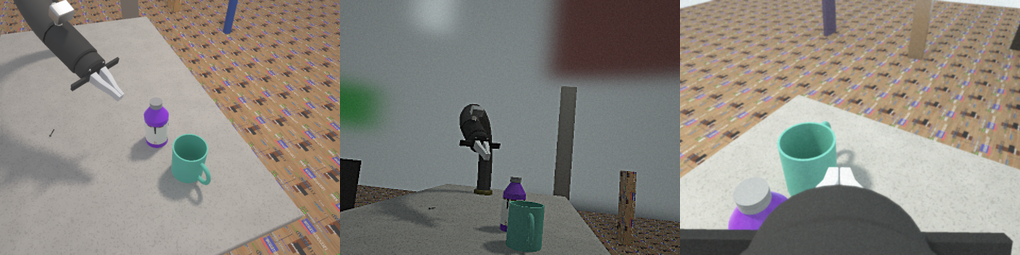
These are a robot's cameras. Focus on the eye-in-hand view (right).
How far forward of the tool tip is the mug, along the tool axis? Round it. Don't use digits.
Nine inches
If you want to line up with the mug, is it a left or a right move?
Left
